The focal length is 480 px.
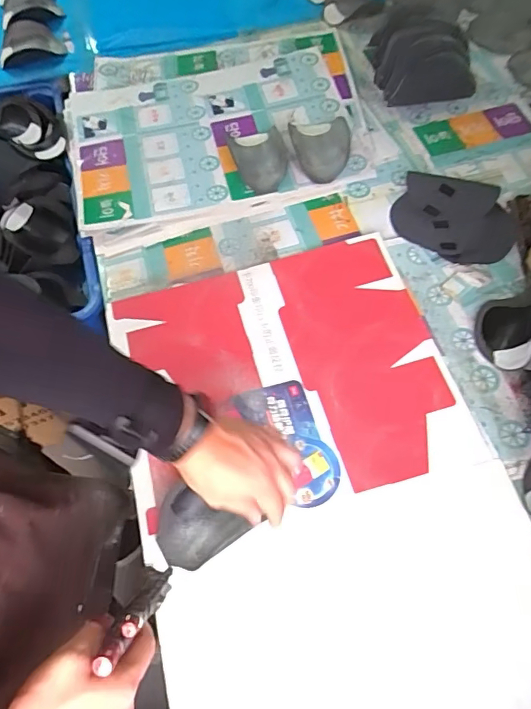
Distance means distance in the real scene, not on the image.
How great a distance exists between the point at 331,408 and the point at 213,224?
397 millimetres

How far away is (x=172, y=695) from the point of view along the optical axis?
52.8cm

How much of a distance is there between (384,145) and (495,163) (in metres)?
0.21

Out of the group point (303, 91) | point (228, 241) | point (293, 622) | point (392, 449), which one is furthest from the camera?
point (303, 91)

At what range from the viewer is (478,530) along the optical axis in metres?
0.61

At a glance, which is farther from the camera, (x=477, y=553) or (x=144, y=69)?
(x=144, y=69)

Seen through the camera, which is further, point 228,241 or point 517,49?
point 517,49

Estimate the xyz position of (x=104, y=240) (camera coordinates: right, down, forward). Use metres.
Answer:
(-0.282, -0.199, 0.832)

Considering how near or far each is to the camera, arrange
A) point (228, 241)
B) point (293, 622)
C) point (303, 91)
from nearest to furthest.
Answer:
1. point (293, 622)
2. point (228, 241)
3. point (303, 91)

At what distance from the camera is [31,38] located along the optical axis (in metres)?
1.11

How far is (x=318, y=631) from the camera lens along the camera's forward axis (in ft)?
1.91

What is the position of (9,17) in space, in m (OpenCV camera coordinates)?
(-0.630, -0.827, 1.166)

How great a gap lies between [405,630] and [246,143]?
848 mm

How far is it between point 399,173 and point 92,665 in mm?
880

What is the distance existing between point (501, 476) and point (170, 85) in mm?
985

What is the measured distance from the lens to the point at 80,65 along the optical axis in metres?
1.10

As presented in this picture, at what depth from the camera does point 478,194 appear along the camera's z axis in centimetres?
86.3

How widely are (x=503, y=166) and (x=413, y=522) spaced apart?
2.284 ft

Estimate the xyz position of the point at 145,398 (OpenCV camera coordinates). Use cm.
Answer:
(-10.4, 3.8, 41.1)

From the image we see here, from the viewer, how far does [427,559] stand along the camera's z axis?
2.000 ft

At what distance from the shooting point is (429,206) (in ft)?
2.75

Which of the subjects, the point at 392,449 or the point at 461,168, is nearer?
the point at 392,449

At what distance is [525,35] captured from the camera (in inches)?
43.73
